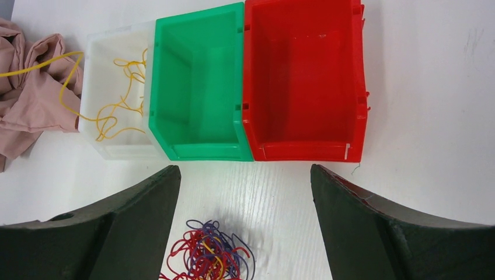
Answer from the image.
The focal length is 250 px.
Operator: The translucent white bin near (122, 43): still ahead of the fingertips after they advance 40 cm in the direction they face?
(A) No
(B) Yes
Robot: (A)
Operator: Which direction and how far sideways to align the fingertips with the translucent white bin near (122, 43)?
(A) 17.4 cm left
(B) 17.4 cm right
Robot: (A)
